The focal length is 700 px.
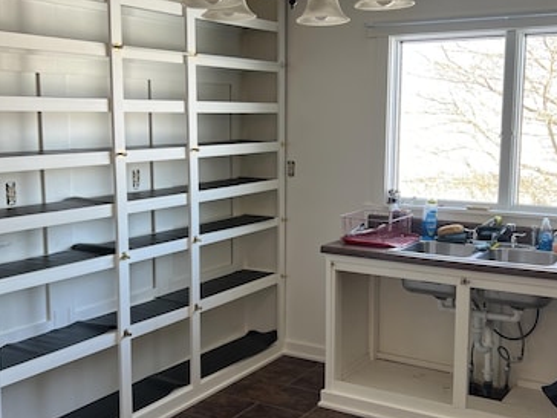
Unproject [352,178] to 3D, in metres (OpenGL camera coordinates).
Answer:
(0.44, 0.18, -4.12)

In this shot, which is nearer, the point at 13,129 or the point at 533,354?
the point at 13,129

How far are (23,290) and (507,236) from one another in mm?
2306

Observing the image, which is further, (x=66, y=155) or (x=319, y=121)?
(x=319, y=121)

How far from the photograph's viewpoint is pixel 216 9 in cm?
215

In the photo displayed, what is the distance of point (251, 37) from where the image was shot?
4.33m

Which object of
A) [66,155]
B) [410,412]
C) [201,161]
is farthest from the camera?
[201,161]

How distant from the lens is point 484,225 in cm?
358

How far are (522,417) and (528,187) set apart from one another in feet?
3.81

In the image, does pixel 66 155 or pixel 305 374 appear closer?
pixel 66 155

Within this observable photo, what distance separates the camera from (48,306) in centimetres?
317

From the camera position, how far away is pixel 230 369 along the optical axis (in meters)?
3.95

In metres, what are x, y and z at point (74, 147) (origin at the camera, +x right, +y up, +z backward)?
(-0.93, 0.28, -3.22)

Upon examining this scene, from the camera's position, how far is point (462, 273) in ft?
10.5

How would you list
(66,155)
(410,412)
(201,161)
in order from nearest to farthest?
(66,155) → (410,412) → (201,161)

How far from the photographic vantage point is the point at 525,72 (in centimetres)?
359

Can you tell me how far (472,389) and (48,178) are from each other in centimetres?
234

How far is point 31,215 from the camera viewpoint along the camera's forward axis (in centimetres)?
277

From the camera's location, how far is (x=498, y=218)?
3623 millimetres

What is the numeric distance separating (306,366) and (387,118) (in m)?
1.56

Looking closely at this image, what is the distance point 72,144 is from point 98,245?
18.8 inches

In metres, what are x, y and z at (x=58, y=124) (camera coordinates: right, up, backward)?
(-0.98, 0.38, -3.16)

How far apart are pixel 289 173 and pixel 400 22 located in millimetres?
1115
